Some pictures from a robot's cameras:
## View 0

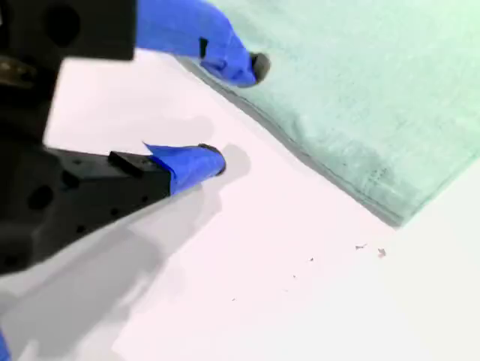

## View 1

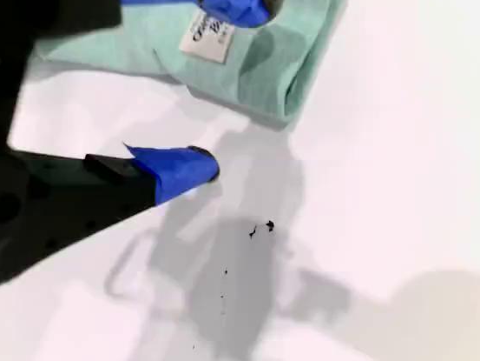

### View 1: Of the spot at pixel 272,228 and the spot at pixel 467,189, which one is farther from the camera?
The spot at pixel 272,228.

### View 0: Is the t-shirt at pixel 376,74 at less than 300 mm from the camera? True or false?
true

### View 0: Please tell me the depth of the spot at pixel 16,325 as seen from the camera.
About 130 mm from the camera.

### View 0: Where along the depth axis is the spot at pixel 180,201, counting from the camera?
Maybe 148 mm.

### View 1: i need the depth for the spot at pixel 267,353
It's about 122 mm away.

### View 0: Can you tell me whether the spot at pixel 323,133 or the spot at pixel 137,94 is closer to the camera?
The spot at pixel 323,133, it seems.

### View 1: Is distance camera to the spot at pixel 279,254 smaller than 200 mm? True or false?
true

